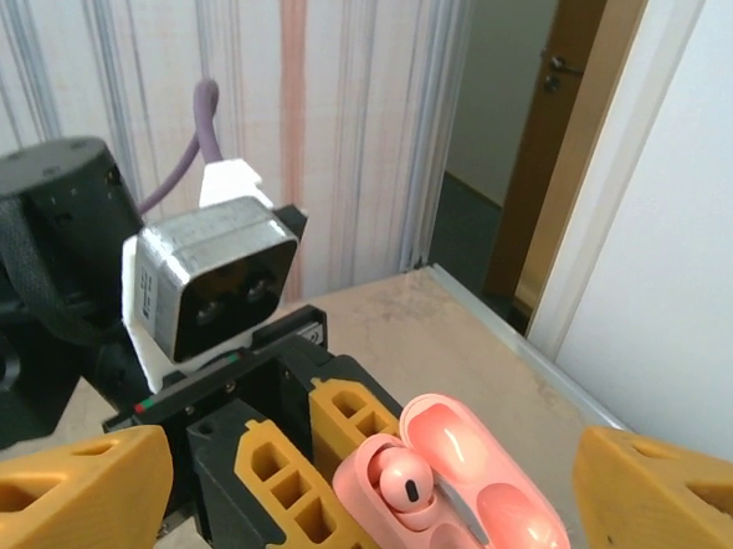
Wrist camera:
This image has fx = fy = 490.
**Question:** In this picture, how far from the camera is the point at (174, 136)?
[A] 262.3 cm
[B] 62.5 cm
[C] 100.8 cm
[D] 162.6 cm
**Answer:** [B]

**Question:** dist the point at (174, 136) to the point at (472, 506)?
[A] 61.4 cm
[B] 43.2 cm
**Answer:** [A]

**Question:** How far back from the lens is the point at (472, 506)?
[A] 62.3 cm
[B] 28.9 cm
[C] 13.4 cm
**Answer:** [C]

**Question:** The point at (671, 82) vs the point at (705, 477): is the first one farther from the camera?
[A] Yes
[B] No
**Answer:** [A]

**Question:** From the camera, how far is the point at (158, 350)?
[A] 16.8 cm
[B] 28.8 cm
**Answer:** [A]

**Question:** Could you check if the point at (609, 358) is closer to the camera than 30 cm?
[A] No
[B] Yes
**Answer:** [A]

